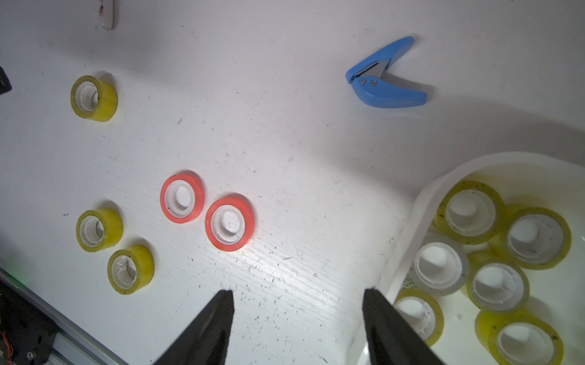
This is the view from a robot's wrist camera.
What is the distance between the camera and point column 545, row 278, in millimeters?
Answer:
172 millimeters
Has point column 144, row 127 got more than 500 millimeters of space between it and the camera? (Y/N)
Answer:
N
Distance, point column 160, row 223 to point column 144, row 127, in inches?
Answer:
4.2 inches
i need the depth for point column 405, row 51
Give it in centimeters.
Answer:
18.2 centimeters
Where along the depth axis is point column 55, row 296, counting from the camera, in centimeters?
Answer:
28.6 centimeters
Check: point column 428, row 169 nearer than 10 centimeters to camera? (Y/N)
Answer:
N
